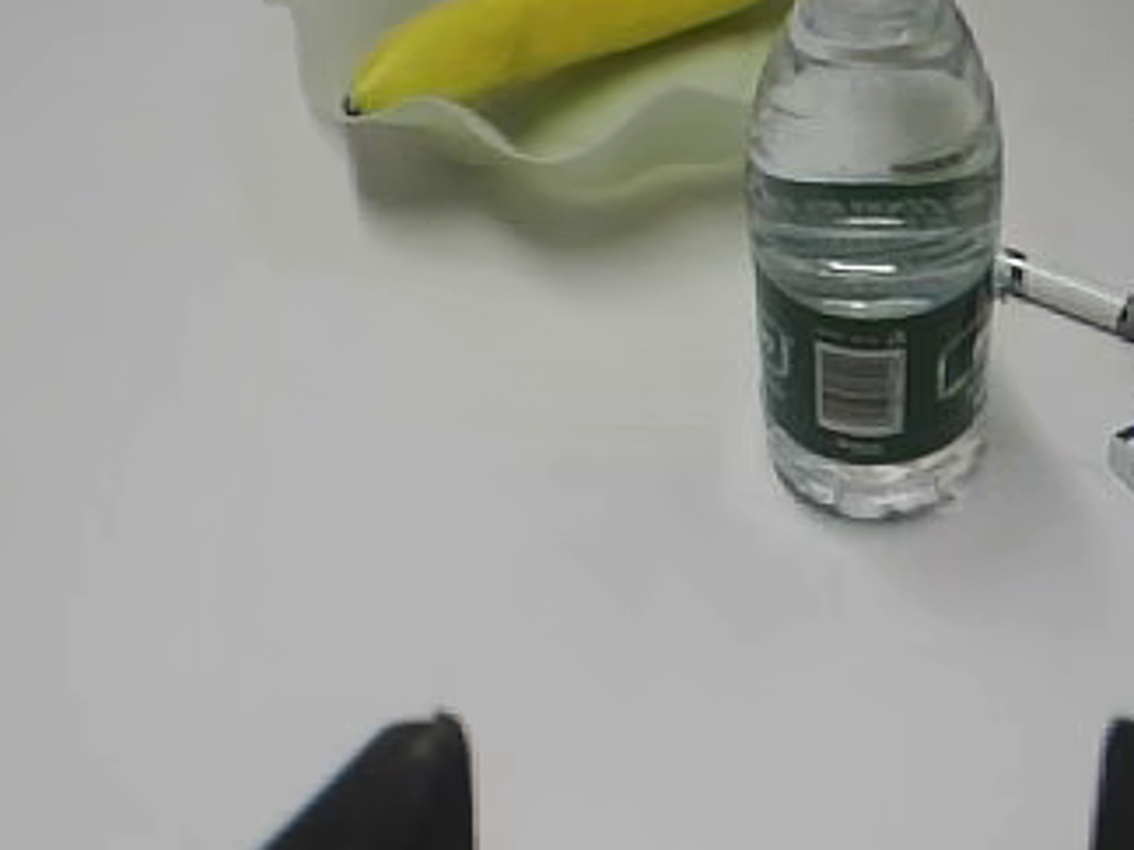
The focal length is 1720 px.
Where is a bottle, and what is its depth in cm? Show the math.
Pixel: (873, 148)
Edges: (750, 181), (999, 181)
Apparent size = 999 - 750 = 249 px
Real size ≈ 5.5 cm
Distance = focal length × real size / apparent size = 1720 × 5.5 / 249 = 38.0 cm
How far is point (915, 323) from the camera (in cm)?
39.1
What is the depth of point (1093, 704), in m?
0.406
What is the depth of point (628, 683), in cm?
41.7
